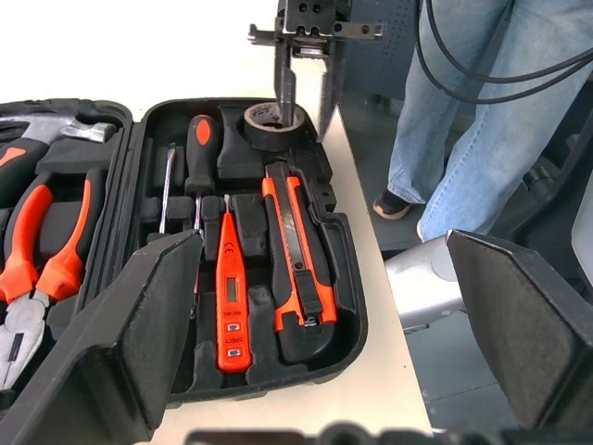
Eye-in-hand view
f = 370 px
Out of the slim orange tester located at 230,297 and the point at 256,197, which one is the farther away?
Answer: The point at 256,197
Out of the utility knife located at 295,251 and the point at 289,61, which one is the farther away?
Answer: The point at 289,61
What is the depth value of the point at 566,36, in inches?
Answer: About 23.4 in
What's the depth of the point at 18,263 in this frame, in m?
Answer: About 0.208 m
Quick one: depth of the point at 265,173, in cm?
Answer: About 28.8 cm
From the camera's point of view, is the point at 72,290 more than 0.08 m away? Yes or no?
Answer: Yes
